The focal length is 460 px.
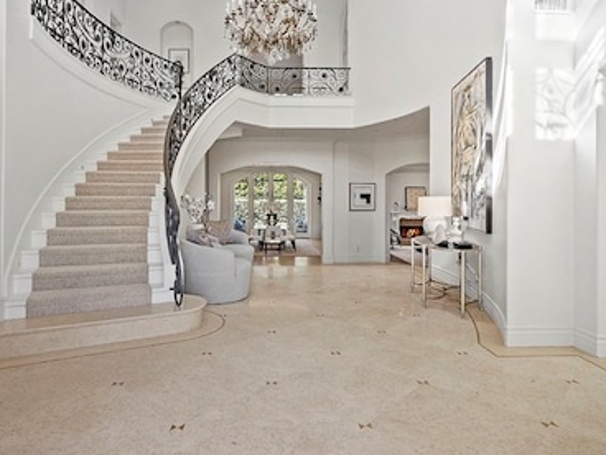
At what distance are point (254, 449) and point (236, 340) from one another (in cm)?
202

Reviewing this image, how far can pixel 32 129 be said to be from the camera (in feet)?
16.9

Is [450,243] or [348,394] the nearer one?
[348,394]

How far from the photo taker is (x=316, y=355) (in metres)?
4.32

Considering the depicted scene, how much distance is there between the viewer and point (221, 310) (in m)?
5.89

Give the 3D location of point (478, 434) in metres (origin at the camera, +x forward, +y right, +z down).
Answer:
(2.97, 1.06, 1.25)

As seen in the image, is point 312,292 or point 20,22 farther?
point 312,292

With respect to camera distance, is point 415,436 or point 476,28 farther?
point 476,28

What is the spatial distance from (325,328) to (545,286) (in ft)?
7.40

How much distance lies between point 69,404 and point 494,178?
448cm

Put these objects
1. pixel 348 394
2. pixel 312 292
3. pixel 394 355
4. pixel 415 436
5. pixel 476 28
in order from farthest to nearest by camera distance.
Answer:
pixel 312 292
pixel 476 28
pixel 394 355
pixel 348 394
pixel 415 436

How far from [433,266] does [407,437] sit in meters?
5.14

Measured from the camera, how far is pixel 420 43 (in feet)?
24.0

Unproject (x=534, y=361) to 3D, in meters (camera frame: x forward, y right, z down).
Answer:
(4.27, 2.02, 1.16)

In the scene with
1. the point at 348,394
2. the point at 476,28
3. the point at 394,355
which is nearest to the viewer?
the point at 348,394

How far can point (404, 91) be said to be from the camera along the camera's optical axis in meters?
8.03

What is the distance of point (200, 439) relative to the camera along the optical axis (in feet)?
9.27

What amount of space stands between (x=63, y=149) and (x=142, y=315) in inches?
117

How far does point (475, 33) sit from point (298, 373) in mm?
4440

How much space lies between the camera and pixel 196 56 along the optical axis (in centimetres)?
1176

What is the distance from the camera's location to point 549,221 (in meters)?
4.66

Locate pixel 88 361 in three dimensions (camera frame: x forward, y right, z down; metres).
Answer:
(4.01, -1.88, 1.16)

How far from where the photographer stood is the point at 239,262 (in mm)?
6469
